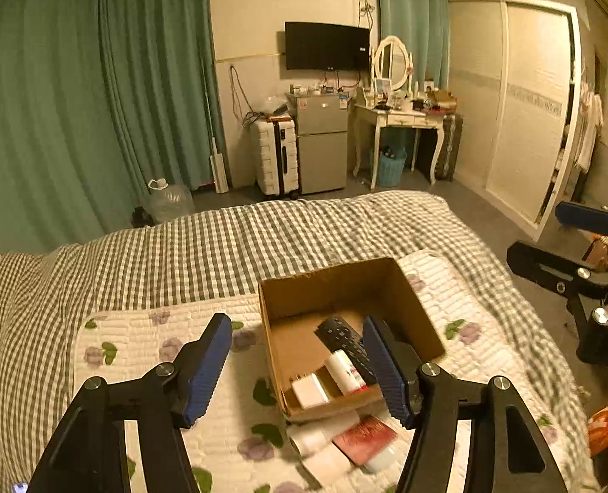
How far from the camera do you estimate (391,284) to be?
0.412 m

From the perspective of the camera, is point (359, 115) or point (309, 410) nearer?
point (309, 410)

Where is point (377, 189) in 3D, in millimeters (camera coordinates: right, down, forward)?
(643, -497, 2177)

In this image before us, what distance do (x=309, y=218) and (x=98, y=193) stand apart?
61.47 inches

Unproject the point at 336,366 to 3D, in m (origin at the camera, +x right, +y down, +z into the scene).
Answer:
(0.048, 0.174, 0.349)

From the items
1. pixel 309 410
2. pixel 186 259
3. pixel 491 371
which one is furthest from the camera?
pixel 186 259

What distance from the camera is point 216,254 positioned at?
51.3cm

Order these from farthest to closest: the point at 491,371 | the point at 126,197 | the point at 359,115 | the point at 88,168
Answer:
the point at 359,115
the point at 126,197
the point at 88,168
the point at 491,371

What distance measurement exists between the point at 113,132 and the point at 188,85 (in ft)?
2.412

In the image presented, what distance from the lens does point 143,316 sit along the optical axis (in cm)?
40.4

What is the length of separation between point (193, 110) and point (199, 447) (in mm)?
2236

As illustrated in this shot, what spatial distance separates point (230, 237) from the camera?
0.551 metres

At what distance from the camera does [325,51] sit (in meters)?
1.692

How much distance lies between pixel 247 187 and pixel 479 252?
210.5 centimetres

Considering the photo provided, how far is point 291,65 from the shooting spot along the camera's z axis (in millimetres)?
1723

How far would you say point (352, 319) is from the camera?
0.432 meters

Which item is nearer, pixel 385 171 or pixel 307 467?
pixel 307 467

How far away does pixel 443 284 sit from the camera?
457 mm

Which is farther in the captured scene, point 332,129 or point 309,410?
point 332,129

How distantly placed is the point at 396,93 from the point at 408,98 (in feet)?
0.372

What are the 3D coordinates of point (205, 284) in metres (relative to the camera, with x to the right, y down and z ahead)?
(-0.183, 0.071, 0.461)

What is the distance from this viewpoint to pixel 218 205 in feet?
6.890

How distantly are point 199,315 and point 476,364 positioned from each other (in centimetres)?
47.9
